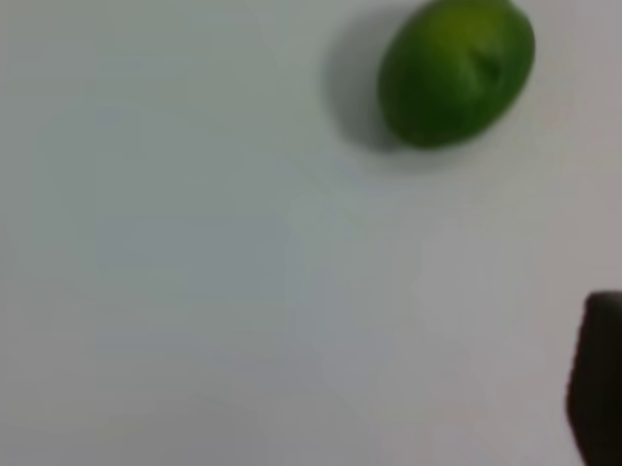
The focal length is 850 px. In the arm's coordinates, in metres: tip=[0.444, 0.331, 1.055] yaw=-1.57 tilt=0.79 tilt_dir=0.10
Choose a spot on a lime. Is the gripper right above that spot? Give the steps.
Lime: at (457, 65)
Going straight down, the gripper lands at: (262, 437)
Offset right in the image ≈ 0.095 m
Offset up in the image ≈ 0.154 m
Image right, in the arm's axes = (cos(yaw), sin(yaw)) = (cos(-1.57), sin(-1.57)) = (0.001, -1.000)
Image up, in the arm's axes = (-sin(yaw), cos(yaw)) = (1.000, 0.001)
Move = offset right · image right + offset up · image up = 0.095 · (0.001, -1.000) + 0.154 · (1.000, 0.001) = (0.154, -0.095) m
New position = tip + move = (0.444, 0.331) + (0.154, -0.095) = (0.598, 0.236) m
Distance to move = √(0.154² + (-0.095)²) = 0.181 m
Lined up (within 0.02 m)? 0.181 ≥ 0.02, so no
